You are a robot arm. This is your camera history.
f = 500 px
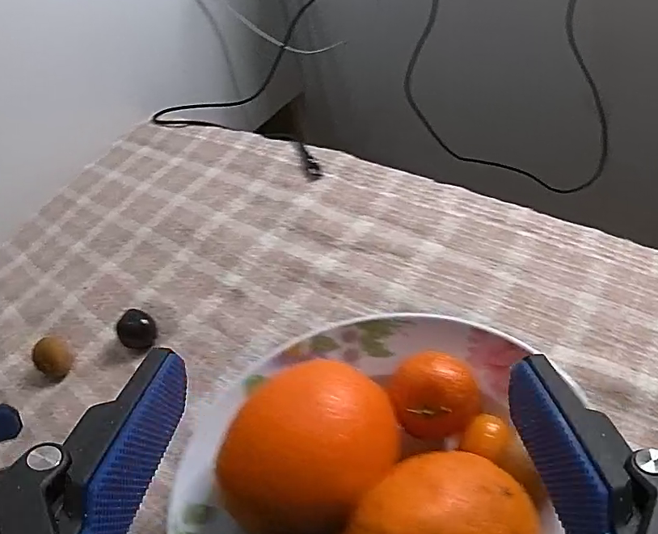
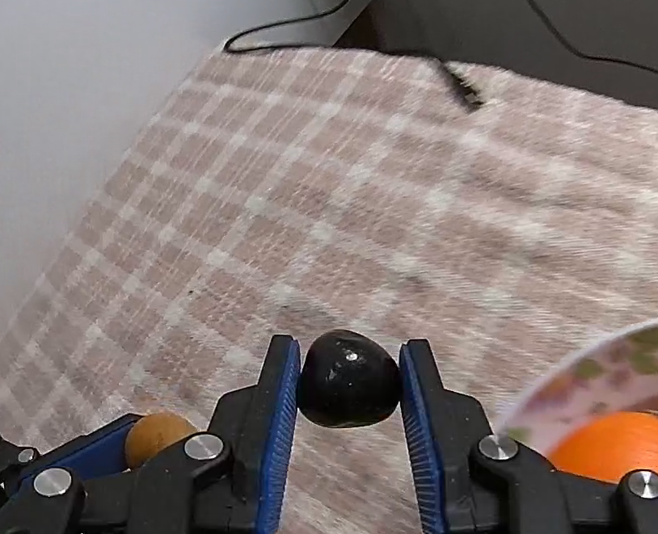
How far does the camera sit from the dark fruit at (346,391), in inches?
~4.4 inches
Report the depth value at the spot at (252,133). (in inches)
~12.3 inches
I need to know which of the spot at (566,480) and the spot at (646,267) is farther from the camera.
the spot at (646,267)
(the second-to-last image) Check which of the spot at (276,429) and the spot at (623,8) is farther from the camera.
the spot at (623,8)
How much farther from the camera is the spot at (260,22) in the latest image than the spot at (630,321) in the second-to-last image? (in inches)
8.5 inches
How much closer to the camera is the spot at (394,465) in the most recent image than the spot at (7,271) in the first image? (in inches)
6.8 inches
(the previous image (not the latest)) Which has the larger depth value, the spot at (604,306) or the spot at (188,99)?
the spot at (188,99)
